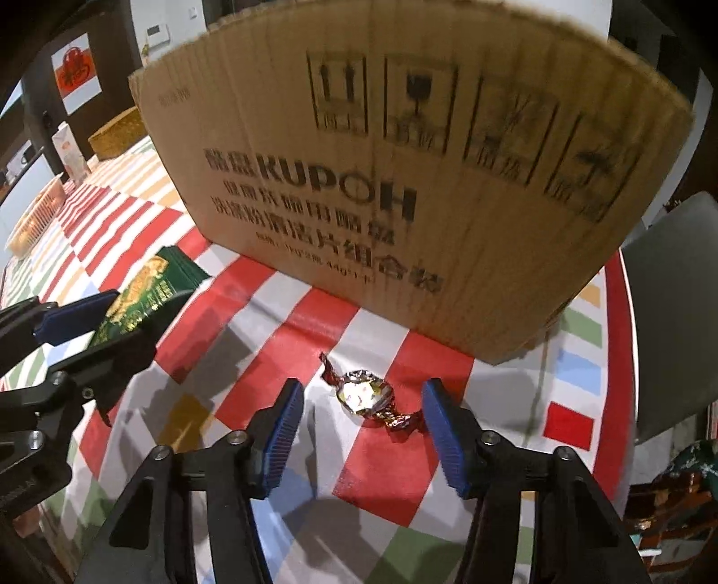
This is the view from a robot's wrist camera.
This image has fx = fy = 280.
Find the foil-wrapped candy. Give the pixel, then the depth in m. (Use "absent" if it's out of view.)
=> x=363, y=395, 0.122 metres
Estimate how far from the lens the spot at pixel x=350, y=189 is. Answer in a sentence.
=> It's 0.096 metres away.
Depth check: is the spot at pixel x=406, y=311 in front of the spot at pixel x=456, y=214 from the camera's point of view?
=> No
